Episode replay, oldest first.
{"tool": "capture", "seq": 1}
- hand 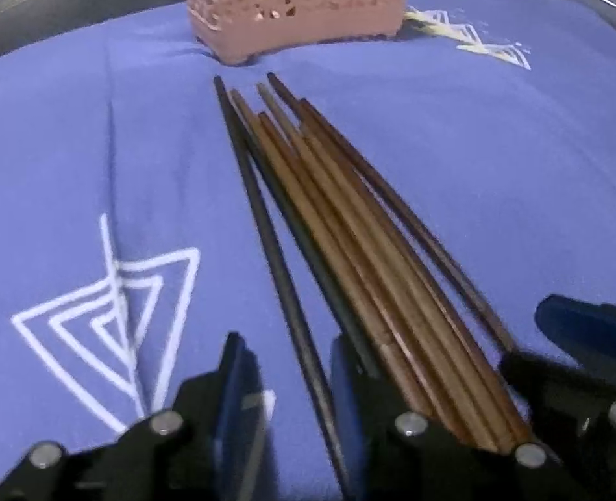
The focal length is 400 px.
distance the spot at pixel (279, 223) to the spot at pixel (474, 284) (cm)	8.1
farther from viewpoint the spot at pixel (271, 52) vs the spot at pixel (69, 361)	spot at pixel (271, 52)
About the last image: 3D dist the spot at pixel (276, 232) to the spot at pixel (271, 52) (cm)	15.5
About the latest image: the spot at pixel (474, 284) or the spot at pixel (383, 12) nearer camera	spot at pixel (474, 284)
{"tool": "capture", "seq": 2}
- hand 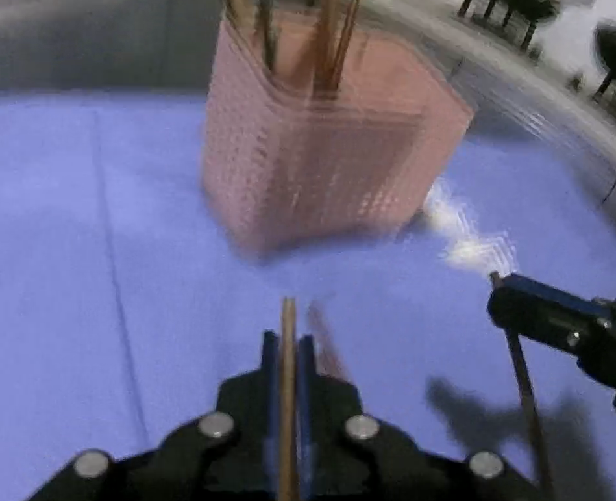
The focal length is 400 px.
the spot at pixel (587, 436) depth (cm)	22.9
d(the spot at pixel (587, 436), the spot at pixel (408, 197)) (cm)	23.7
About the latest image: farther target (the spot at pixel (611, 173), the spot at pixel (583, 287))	spot at pixel (611, 173)
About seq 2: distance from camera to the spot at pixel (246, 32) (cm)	21.6
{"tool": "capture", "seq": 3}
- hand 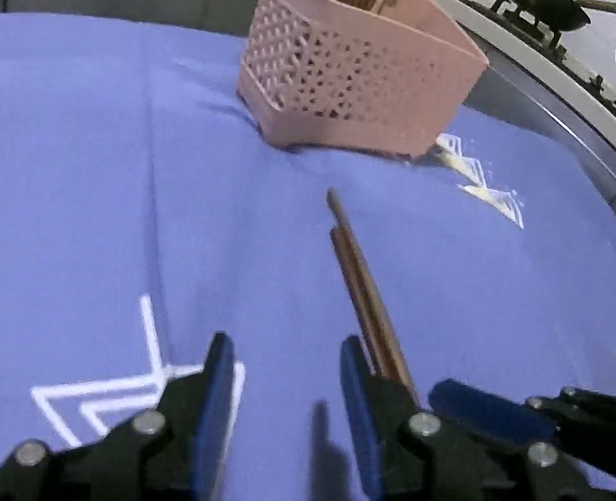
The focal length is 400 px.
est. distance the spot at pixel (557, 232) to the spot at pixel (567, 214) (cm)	7.5
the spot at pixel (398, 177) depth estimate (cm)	28.5
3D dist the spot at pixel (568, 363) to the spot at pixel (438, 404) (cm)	14.5
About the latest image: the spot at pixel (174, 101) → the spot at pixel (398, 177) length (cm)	16.8
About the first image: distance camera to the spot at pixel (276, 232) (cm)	15.8
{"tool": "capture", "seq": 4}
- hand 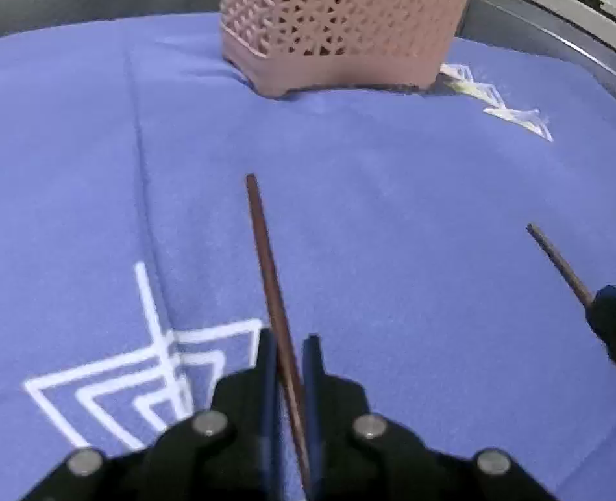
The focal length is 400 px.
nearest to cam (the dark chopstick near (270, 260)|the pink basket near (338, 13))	dark chopstick
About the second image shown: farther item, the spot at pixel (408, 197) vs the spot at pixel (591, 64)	spot at pixel (591, 64)
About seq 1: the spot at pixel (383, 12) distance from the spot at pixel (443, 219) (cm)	19.2
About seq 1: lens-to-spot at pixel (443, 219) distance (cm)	16.6
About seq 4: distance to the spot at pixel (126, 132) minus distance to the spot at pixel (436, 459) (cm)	11.3
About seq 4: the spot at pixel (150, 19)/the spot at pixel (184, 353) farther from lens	spot at pixel (150, 19)
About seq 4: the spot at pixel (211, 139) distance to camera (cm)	19.4
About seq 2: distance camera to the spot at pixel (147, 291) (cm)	20.4
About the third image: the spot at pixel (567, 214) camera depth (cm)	41.1
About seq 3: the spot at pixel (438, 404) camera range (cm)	17.3
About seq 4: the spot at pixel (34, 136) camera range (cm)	17.5
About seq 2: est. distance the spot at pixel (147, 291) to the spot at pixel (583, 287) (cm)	42.0
